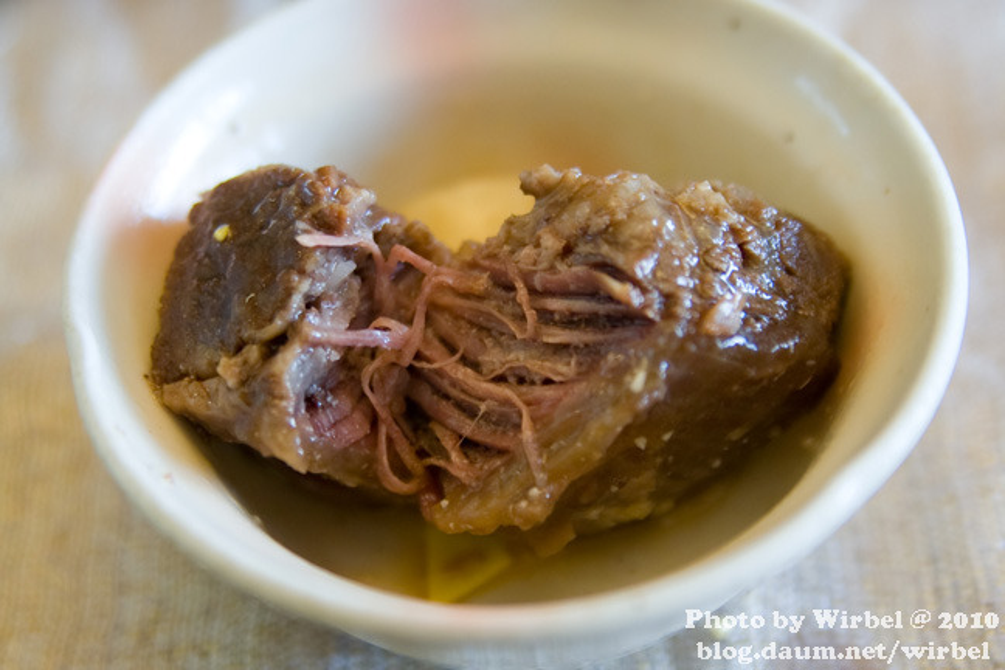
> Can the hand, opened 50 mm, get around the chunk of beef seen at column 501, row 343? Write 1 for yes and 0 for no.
1
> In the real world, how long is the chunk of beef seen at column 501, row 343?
70 mm
